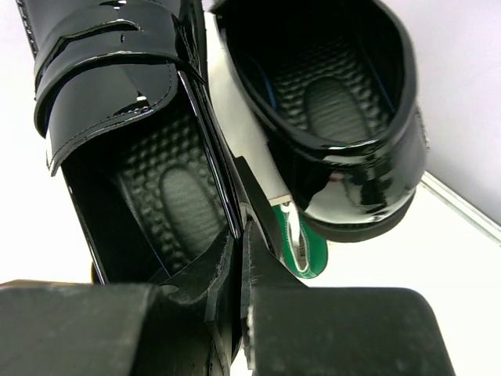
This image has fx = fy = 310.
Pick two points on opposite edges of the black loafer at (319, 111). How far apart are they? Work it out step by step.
Actual size ≈ 6.2 cm
Endpoints: (265, 130), (416, 78)
Size in the image = √((416 - 265)² + (130 - 78)²) = 160 px
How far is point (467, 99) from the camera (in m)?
0.374
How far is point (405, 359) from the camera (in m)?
0.029
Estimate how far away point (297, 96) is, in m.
0.190
